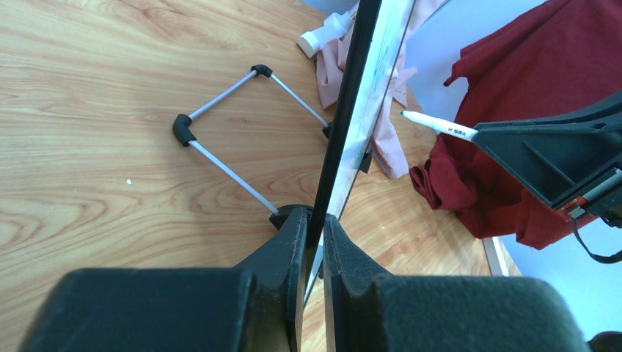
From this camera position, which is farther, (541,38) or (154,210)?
(541,38)

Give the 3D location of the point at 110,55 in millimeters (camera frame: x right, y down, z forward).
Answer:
(-144, -86, 218)

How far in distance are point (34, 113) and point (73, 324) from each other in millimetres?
193

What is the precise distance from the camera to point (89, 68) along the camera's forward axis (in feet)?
0.67

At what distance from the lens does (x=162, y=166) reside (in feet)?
0.68

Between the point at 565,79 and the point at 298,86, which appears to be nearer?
the point at 298,86

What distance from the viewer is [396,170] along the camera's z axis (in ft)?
1.47

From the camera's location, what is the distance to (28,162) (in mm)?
155

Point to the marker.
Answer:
(440, 127)

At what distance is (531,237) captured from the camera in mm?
444

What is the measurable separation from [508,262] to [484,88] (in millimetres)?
389

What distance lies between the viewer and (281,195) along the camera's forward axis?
276 millimetres

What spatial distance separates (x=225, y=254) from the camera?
21.0 cm

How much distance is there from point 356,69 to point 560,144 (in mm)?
223

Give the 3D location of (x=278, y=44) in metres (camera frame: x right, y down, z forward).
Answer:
(-0.049, -0.175, 0.409)

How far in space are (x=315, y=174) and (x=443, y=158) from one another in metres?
0.34

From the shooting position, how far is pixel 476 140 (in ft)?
0.84

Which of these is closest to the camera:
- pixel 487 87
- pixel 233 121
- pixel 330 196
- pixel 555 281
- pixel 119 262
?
pixel 330 196
